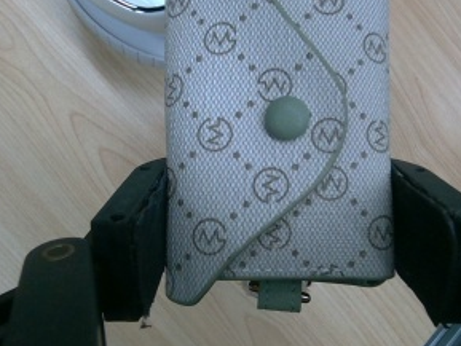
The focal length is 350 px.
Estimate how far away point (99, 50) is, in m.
0.226
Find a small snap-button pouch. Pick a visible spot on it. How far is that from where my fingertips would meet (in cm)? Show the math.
Where the fingertips would meet: pixel (274, 179), depth ~ 11.2 cm
Small snap-button pouch: pixel (276, 128), depth ~ 7.8 cm
Ahead = object depth - fingertip depth = 7.8 - 11.2 = -3.4 cm
Right of the fingertips ~ -0.2 cm
Down from the fingertips ~ -1.3 cm
Distance = sqrt(ahead**2 + right**2 + down**2) = sqrt((-3.4)**2 + (-0.2)**2 + (-1.3)**2) = 3.6 cm
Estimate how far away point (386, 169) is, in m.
0.084
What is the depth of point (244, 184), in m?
0.079
